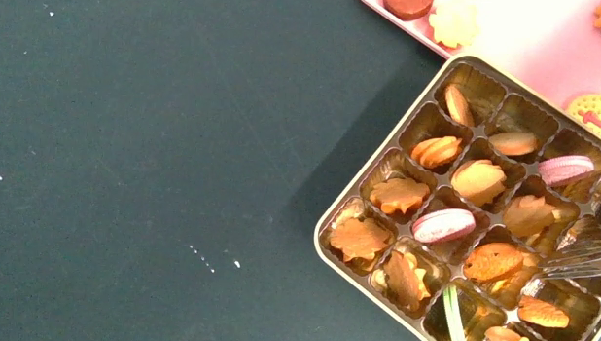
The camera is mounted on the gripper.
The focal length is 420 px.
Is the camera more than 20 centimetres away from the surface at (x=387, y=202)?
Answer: Yes
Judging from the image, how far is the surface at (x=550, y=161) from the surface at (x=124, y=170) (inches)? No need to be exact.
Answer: 13 inches
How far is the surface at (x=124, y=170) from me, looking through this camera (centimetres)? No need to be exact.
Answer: 38 centimetres
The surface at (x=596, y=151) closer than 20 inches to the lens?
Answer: Yes
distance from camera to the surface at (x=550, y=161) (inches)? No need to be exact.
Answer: 11 inches
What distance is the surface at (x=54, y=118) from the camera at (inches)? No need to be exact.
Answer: 16 inches
